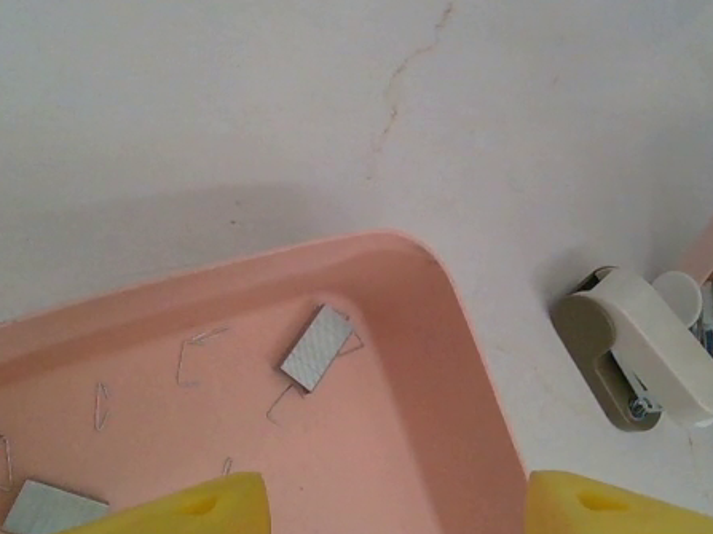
Report the depth value at point (51, 40).
189 mm

Out of the worktop at pixel (195, 48) and point (35, 308), which is closer in?
point (35, 308)

Find the distance between point (531, 192) and the camera.
261 mm

Give me the depth of point (635, 106).
310 mm

Depth reading at point (367, 423)?
198 mm

Q: distance between the worktop at pixel (195, 48) and point (635, 106)?
219 mm

From this vantage point, how far off is point (48, 215)?
175 mm

depth of point (345, 26)
240 mm

